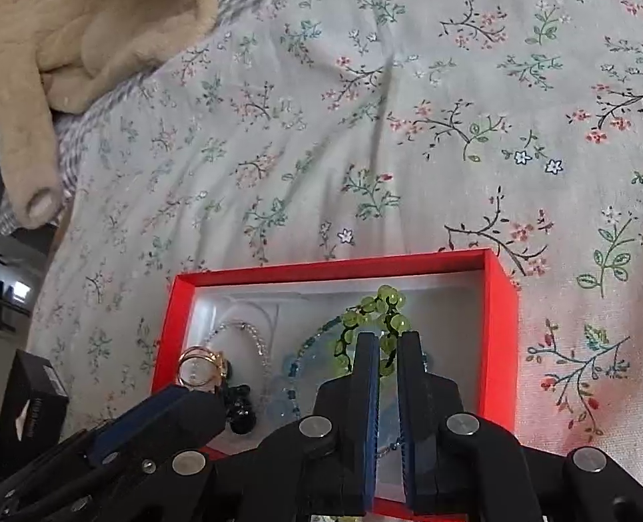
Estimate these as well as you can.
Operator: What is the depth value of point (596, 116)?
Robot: 17.9 cm
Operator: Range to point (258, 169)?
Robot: 33.6 cm
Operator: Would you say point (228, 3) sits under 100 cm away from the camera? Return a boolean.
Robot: True
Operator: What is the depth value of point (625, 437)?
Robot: 12.0 cm
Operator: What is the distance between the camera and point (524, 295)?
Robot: 17.3 cm
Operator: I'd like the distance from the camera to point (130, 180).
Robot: 48.8 cm
